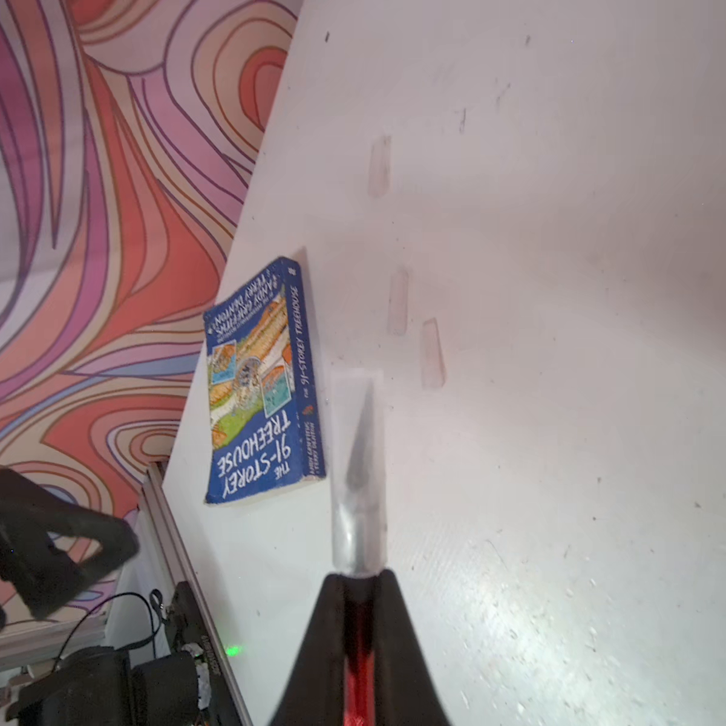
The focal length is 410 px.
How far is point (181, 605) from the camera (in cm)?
47.0
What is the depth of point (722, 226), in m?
0.17
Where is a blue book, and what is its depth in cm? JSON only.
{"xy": [260, 369], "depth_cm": 38.3}
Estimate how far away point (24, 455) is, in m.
0.54
